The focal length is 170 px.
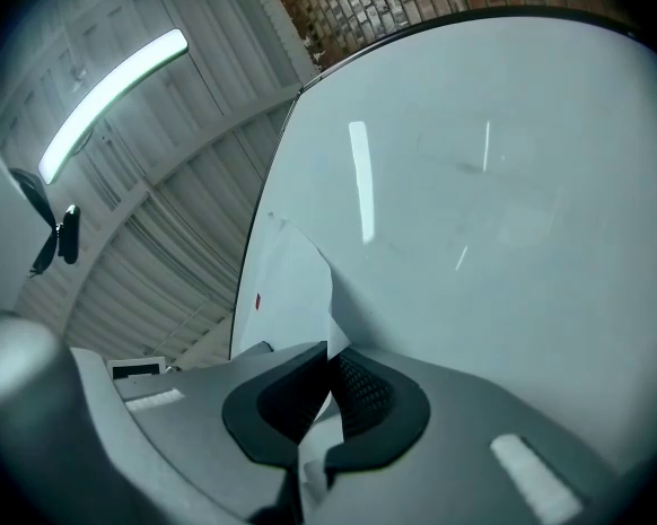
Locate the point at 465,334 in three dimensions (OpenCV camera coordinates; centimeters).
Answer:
(5.4, 2.8, 5.3)

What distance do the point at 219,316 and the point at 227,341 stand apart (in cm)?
43.5

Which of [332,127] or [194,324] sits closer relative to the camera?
[332,127]

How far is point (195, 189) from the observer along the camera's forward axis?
1.075m

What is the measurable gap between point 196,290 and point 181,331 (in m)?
0.654

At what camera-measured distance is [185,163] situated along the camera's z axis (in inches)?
36.97

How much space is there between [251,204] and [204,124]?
0.727 metres

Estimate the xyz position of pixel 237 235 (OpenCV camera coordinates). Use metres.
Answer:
(-0.825, -0.245, 1.437)

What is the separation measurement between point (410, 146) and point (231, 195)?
60.17 inches

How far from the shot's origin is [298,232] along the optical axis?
0.548ft

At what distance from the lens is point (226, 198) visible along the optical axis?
1238 millimetres

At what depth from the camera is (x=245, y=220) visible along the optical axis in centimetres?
141.5

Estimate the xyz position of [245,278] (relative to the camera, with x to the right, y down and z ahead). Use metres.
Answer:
(-0.183, 0.035, 0.354)

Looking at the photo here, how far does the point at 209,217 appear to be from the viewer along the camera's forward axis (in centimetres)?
123.1

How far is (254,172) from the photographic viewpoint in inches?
49.31

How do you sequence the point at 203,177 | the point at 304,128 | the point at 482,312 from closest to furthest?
the point at 482,312 → the point at 304,128 → the point at 203,177

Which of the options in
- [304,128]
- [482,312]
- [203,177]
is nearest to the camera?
[482,312]

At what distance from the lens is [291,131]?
0.775ft

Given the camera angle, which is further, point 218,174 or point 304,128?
point 218,174

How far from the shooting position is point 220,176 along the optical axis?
113.5cm

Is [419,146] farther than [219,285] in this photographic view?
No

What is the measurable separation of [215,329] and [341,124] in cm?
233.5

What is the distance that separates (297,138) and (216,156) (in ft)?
4.336
